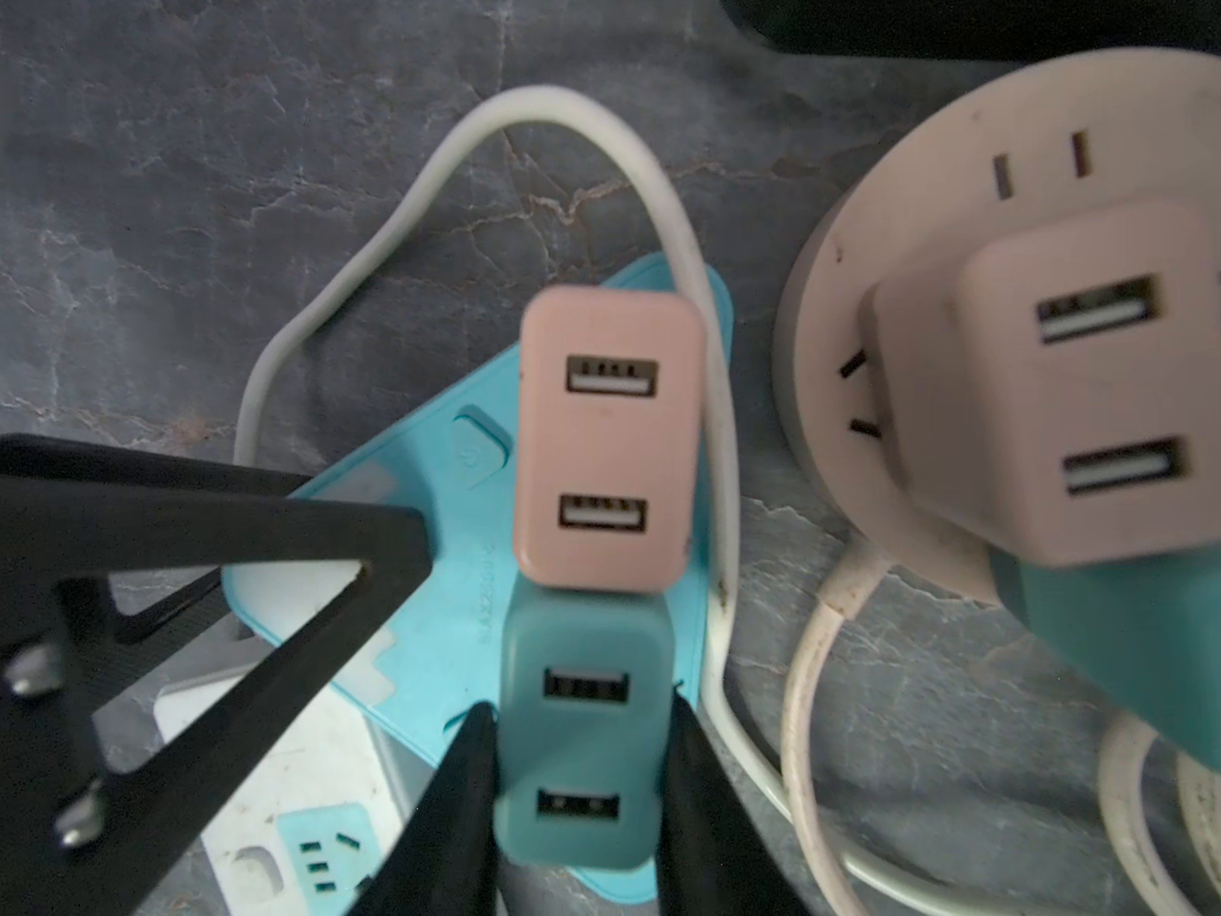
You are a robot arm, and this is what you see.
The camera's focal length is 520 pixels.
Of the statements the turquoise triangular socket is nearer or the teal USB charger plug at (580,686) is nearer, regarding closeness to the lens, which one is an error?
The turquoise triangular socket is nearer.

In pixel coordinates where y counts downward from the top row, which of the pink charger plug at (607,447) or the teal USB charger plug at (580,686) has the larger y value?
The teal USB charger plug.

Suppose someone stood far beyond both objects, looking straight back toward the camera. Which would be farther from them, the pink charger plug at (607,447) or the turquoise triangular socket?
The pink charger plug.

